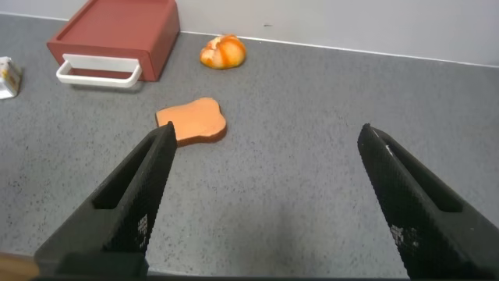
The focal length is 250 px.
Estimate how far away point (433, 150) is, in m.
0.463
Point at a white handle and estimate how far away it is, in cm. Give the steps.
Pixel: (82, 62)
Opposite edges: (59, 68), (140, 74)
Apparent size = √((140 - 59)² + (74 - 68)²) = 81 px
Actual size ≈ 15.5 cm
Depth = focal length × actual size / apparent size = 250 × 15.5 / 81 = 47.8 cm
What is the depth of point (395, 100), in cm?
54.0
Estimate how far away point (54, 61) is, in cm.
56.5
